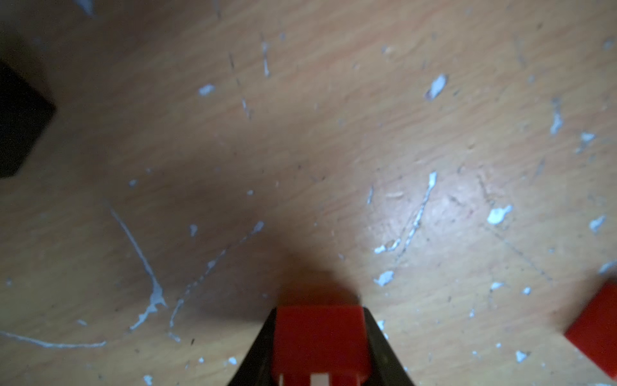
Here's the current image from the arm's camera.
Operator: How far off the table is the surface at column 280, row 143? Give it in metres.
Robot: Approx. 0.000 meters.
